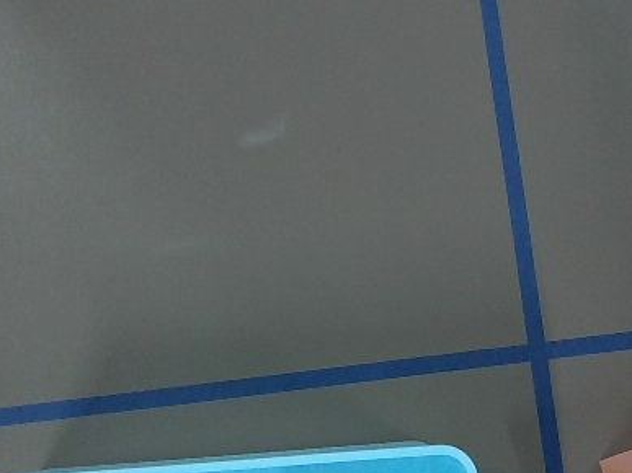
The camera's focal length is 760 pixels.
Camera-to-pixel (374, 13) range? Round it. 45 centimeters
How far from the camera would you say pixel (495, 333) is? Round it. 42 centimeters
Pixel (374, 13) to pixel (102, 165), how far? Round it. 18 centimeters
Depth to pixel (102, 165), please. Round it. 45 centimeters
